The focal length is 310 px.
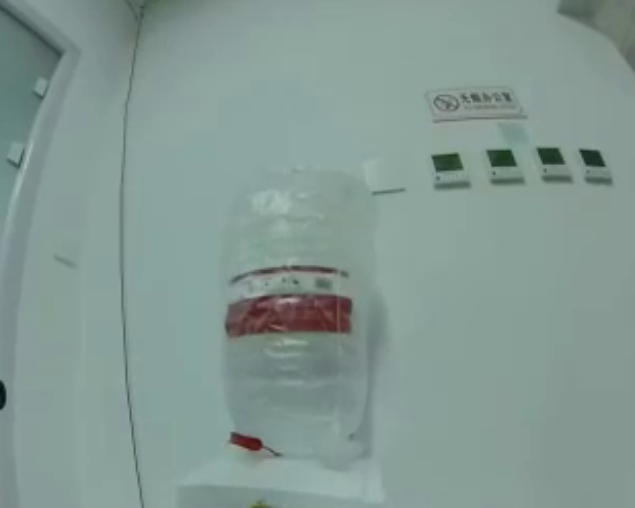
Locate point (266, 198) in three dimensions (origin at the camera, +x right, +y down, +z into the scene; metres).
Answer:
(-0.083, -0.094, 0.529)

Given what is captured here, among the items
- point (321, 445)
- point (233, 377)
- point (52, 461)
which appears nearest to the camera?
point (321, 445)

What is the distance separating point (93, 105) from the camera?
1.14m

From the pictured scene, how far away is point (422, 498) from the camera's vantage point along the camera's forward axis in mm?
515

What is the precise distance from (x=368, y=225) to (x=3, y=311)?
973 mm

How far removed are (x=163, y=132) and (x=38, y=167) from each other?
453mm

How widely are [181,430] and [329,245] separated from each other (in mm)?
578

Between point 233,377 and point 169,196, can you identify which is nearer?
point 233,377

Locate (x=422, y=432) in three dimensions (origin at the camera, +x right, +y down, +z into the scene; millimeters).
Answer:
(235, 354, 573)

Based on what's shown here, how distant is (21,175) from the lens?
2.522ft

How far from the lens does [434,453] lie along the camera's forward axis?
552 mm

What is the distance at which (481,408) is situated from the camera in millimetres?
575

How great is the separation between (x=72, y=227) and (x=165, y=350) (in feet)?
2.06

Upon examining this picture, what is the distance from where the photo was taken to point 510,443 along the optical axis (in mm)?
535

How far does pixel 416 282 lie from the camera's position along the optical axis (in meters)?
0.70

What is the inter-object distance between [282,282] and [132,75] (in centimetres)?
144.1

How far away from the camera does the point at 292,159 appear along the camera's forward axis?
2.888 ft

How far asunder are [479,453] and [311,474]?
0.40m

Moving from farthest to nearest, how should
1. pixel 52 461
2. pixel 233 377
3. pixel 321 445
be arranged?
pixel 52 461 → pixel 233 377 → pixel 321 445

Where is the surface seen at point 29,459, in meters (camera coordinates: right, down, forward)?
(-0.805, 0.530, 0.501)

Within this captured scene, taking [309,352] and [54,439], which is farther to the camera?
[54,439]

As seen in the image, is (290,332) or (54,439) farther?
(54,439)

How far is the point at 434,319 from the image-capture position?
66.4 centimetres
